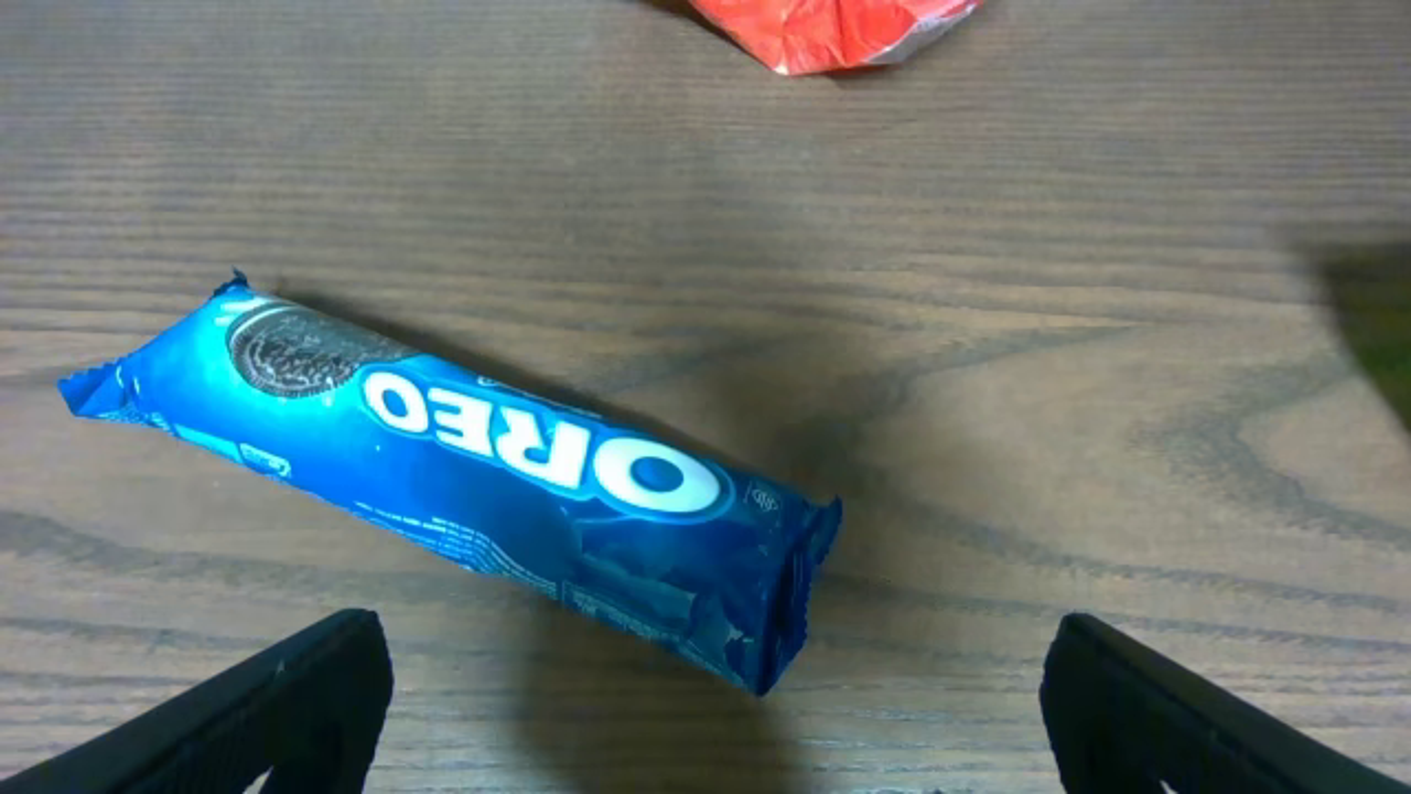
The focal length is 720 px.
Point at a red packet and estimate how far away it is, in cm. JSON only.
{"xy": [810, 36], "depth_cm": 23.8}
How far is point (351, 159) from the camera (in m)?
0.241
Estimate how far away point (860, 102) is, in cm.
24.6
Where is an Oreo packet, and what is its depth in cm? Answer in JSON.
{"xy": [673, 543], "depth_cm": 15.7}
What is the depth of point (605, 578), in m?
0.158
